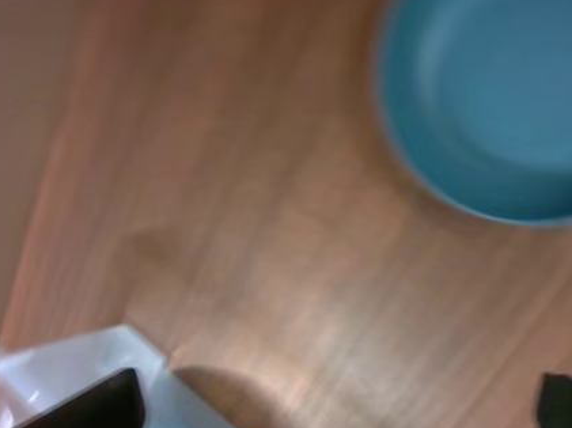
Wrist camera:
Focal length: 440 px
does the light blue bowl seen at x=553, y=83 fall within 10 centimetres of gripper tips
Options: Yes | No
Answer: No
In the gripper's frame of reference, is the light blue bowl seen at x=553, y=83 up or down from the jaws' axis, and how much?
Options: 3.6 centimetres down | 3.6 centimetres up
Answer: 3.6 centimetres up
